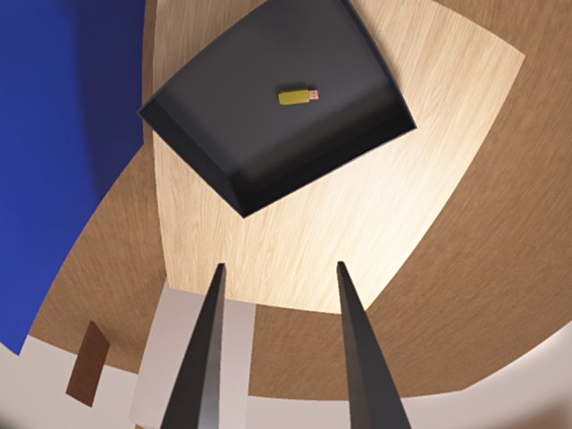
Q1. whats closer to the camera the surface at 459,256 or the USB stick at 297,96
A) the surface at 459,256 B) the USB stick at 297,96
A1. B

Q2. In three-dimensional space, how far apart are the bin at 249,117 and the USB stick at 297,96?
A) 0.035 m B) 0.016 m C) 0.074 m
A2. C

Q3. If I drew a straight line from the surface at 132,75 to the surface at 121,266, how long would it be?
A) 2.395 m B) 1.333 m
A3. B

